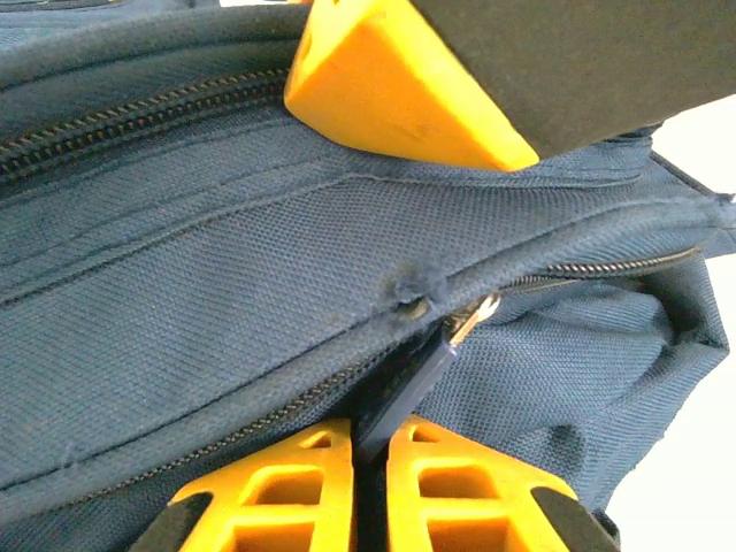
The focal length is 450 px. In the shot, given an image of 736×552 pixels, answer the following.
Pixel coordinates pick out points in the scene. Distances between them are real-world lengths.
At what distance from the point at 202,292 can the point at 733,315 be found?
0.993 feet

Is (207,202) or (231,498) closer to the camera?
(231,498)

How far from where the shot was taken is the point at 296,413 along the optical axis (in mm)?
80

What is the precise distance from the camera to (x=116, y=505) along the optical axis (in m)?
0.09

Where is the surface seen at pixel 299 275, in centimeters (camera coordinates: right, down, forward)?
(-1.1, 0.0, 8.0)

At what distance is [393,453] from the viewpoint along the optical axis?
0.07 m

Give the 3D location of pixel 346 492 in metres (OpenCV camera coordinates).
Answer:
(-0.002, 0.031, 0.064)

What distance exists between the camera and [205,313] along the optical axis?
80mm

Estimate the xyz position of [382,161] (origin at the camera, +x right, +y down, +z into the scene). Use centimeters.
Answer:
(0.4, -2.3, 9.2)

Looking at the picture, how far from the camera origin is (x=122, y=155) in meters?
0.09

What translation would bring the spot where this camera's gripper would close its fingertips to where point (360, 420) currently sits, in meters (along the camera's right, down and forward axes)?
(-0.003, -0.008, -0.011)

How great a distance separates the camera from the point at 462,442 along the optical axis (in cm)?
7.7

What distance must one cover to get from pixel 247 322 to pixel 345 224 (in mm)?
25

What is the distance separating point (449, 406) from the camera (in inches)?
3.71

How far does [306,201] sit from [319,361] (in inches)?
1.26

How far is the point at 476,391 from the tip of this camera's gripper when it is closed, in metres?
0.02

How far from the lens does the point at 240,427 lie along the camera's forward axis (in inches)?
2.98

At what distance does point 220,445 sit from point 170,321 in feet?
0.08

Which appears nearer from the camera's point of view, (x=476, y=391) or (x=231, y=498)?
(x=231, y=498)

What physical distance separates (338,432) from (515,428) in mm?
39

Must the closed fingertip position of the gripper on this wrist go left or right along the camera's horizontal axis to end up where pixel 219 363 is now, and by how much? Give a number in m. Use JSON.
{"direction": "left", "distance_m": 0.026}

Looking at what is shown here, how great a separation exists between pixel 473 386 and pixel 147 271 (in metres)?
0.07

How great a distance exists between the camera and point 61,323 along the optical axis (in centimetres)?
7.9
